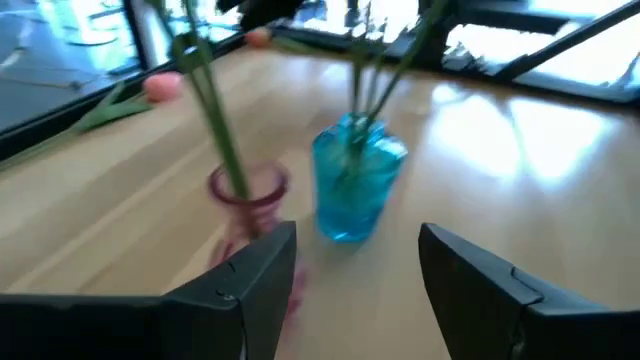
If a vertical line through the gripper splits the frame and I delete the piece lacking the pink vase at (254, 219), is it the right or left piece that gets deleted?

right

With x counting up from the image's left edge, would assigning the blue vase at (354, 183)'s x to the pink vase at (254, 219) by mistake give an x that is too small or too large?

too large

